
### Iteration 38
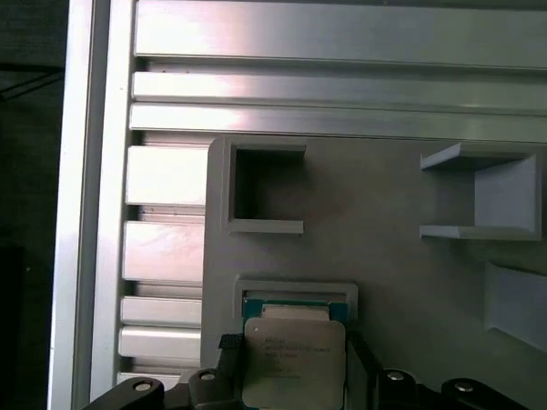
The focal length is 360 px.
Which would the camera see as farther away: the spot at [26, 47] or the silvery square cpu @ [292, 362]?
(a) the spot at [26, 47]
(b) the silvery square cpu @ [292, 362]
(a) the spot at [26, 47]
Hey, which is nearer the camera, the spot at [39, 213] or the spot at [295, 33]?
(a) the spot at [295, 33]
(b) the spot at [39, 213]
(a) the spot at [295, 33]

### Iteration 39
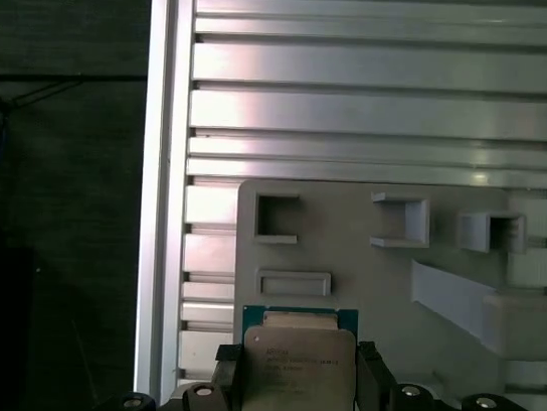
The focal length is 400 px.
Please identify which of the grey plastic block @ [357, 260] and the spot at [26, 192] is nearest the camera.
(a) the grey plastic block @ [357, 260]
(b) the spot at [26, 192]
(a) the grey plastic block @ [357, 260]
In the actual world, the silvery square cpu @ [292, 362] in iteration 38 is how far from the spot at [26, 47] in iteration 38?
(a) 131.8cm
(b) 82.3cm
(a) 131.8cm
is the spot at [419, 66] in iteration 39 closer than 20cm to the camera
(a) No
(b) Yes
(a) No
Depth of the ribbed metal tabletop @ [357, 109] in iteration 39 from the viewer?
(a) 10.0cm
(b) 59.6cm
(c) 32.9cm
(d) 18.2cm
(c) 32.9cm
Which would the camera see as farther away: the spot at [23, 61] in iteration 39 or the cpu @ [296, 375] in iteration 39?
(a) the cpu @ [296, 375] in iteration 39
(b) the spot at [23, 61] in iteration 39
(b) the spot at [23, 61] in iteration 39
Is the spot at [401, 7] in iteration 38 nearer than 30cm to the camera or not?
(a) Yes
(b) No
(a) Yes
